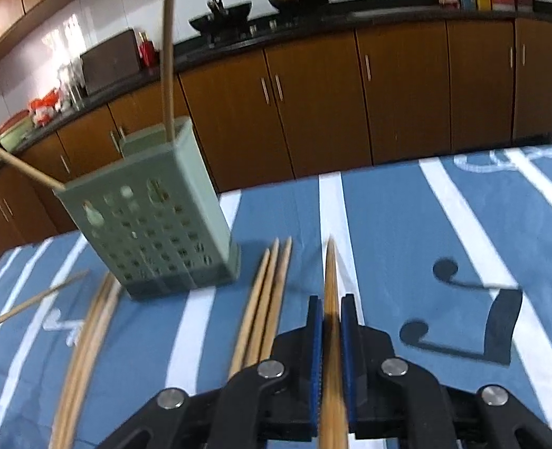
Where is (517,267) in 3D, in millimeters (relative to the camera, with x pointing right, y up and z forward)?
(203, -37, 219)

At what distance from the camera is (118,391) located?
0.758 feet

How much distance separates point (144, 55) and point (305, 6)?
3.176ft

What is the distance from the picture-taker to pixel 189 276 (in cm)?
29.9

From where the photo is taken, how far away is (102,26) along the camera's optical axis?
1.542m

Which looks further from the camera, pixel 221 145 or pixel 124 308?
pixel 221 145

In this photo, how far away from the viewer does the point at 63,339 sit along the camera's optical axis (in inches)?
11.72

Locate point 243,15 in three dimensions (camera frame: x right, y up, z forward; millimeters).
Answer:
(-195, 977, 1299)

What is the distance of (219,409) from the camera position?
65mm

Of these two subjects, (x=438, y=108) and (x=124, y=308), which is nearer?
(x=124, y=308)

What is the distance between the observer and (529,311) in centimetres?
18.3

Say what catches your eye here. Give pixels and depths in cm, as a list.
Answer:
- green perforated holder [159, 220]: 25.9 cm

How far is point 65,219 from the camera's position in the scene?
167.8 centimetres

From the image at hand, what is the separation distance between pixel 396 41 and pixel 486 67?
47.5cm

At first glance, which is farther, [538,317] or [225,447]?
[538,317]

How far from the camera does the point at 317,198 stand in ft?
1.240

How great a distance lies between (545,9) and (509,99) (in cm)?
65.0

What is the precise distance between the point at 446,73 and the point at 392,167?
1172 millimetres
